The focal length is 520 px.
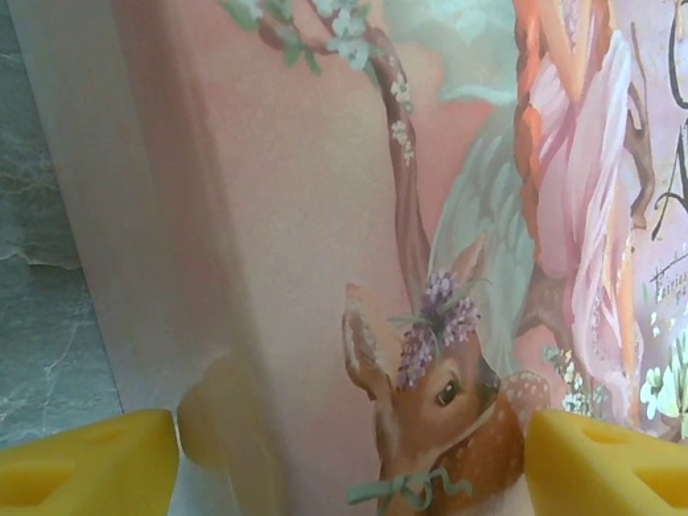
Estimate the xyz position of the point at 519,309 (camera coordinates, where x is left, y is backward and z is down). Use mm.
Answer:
(-29, -87, 9)

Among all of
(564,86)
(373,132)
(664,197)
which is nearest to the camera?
(373,132)

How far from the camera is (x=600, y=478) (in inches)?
2.71

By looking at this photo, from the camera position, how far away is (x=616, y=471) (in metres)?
0.069

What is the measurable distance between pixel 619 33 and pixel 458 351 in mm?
72

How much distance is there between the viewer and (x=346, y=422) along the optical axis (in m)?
0.068

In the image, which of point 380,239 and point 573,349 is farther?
point 573,349

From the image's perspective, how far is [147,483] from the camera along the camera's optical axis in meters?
0.082

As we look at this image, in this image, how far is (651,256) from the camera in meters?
0.118

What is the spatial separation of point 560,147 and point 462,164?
25mm

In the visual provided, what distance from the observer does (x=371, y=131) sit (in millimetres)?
67

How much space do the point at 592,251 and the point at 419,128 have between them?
50 mm

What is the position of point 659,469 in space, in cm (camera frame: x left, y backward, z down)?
(-4.3, -7.1, 2.9)

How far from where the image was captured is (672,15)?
11.4cm

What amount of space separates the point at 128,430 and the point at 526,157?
0.077 m

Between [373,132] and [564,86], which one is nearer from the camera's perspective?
[373,132]

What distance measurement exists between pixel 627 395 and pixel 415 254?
0.078 metres

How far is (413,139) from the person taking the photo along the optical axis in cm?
7.0

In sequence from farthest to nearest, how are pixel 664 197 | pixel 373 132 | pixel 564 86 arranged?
1. pixel 664 197
2. pixel 564 86
3. pixel 373 132

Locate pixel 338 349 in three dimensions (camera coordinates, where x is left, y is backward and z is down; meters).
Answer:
(0.001, -0.067, 0.012)

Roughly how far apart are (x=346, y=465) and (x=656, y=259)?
0.305 feet

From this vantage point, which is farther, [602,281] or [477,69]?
[602,281]

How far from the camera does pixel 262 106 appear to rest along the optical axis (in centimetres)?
5.9
